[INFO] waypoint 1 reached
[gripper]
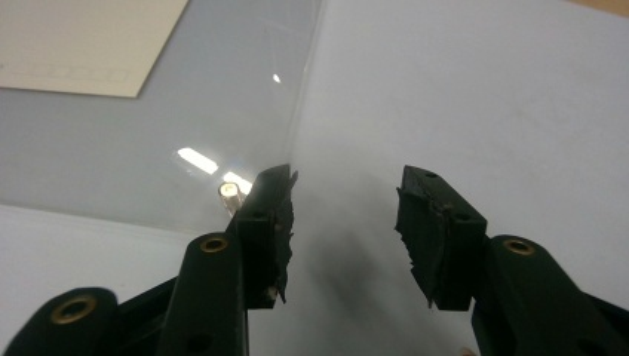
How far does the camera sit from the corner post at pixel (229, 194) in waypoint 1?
12.4 centimeters
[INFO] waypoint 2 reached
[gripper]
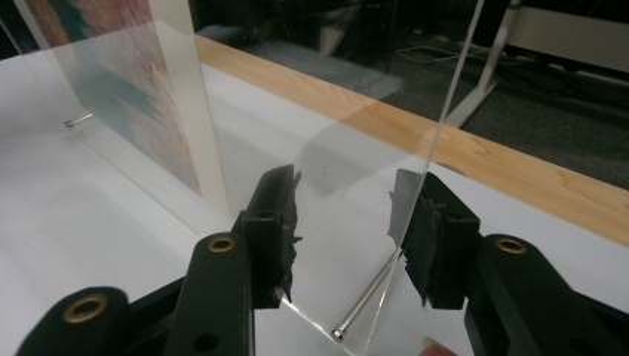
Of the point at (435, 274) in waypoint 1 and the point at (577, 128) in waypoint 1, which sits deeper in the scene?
The point at (577, 128) in waypoint 1
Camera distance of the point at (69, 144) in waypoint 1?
15.1 centimeters
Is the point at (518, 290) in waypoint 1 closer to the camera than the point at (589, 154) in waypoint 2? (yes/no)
Yes
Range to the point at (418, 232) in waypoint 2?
8.6 centimeters
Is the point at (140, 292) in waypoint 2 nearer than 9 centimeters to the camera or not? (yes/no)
No
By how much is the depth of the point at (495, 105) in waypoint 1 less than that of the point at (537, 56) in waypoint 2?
152.2 centimeters
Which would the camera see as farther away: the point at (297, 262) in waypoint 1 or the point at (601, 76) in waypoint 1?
The point at (601, 76) in waypoint 1
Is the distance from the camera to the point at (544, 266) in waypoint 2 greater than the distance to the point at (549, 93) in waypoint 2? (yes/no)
No
